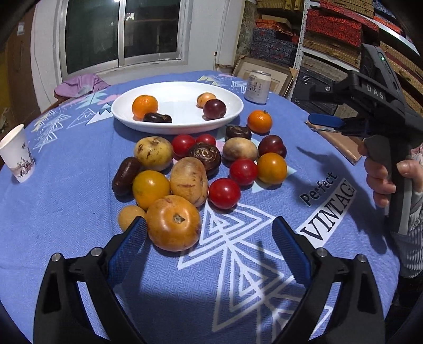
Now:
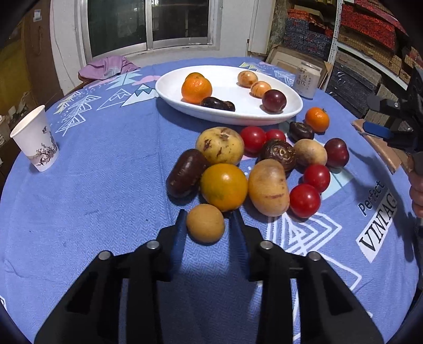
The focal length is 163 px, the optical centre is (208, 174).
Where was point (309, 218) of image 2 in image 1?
[234, 210]
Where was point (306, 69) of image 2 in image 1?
[256, 76]
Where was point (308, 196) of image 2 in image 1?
[225, 188]
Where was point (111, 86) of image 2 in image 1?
[80, 106]
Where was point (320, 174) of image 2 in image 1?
[245, 167]
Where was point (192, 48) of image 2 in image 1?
[161, 64]
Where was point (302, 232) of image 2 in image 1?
[225, 222]
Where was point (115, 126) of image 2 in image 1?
[79, 143]
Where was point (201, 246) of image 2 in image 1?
hidden
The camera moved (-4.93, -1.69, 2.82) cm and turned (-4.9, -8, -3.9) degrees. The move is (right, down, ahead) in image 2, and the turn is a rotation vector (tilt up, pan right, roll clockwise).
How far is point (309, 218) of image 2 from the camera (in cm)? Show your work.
In image 1: (234, 210)
Lens distortion: too large to triangulate
Depth by eye: about 12.8 cm
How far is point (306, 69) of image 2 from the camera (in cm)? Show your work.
In image 1: (256, 76)
Lens distortion: too large to triangulate
Depth by eye: about 27.7 cm
